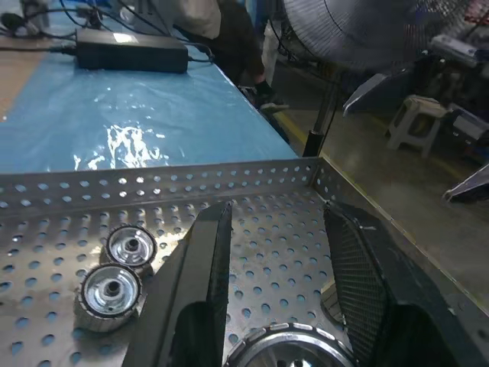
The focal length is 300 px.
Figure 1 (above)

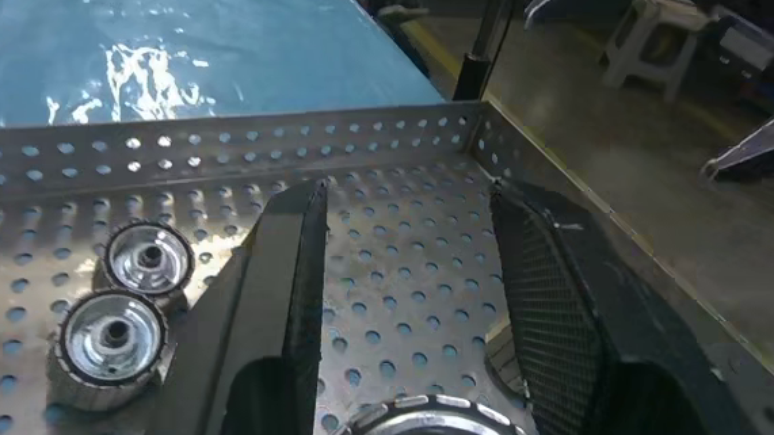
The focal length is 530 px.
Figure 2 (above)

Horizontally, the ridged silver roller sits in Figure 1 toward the left.
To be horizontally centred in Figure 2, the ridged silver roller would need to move right.
